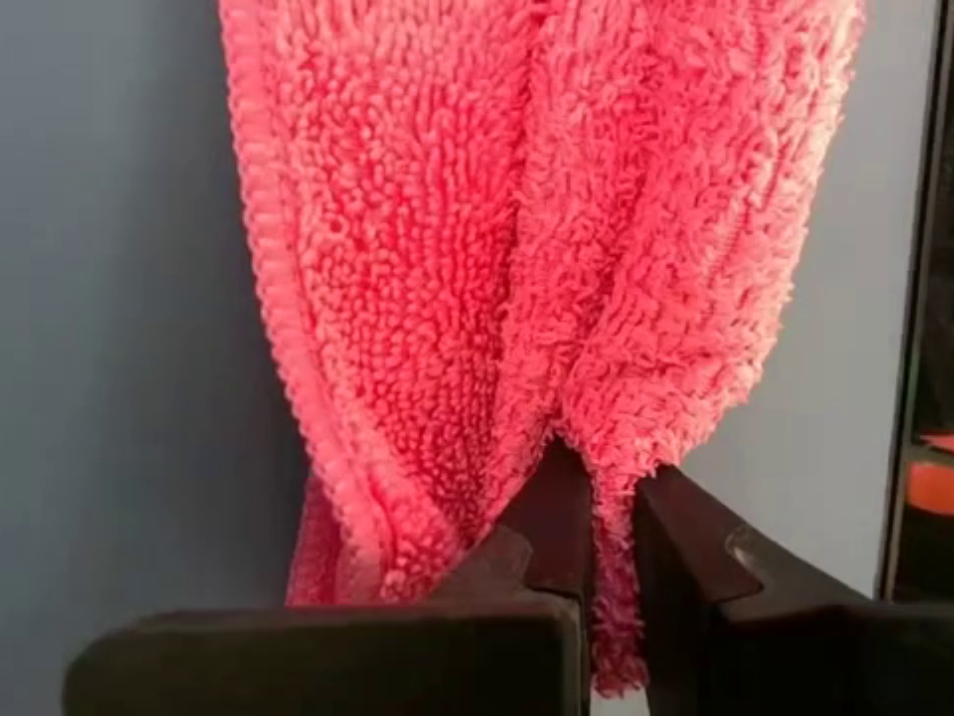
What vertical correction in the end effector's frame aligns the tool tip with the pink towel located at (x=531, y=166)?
2.0in up
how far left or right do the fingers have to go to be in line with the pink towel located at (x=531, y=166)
0.5in left
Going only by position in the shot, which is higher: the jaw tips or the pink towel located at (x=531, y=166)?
the pink towel located at (x=531, y=166)
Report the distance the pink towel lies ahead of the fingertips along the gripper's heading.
0.8in
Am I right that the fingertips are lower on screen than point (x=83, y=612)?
no
